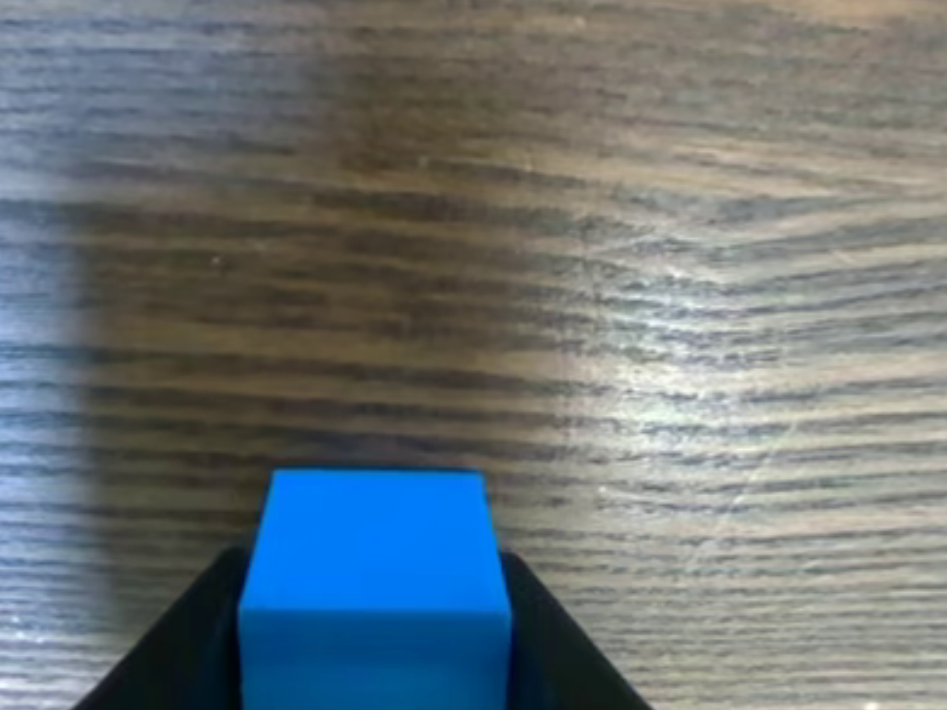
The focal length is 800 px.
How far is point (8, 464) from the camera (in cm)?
9.8
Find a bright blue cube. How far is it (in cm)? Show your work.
Position in the image: (374, 611)
Endpoints: (240, 625), (509, 625)
Size in the image = 509 - 240 = 269 px
True size ~ 2.5 cm
Depth = focal length * true size / size in the image = 800 * 2.5 / 269 = 7.4 cm
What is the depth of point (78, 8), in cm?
8.0
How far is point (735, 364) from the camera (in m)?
0.092
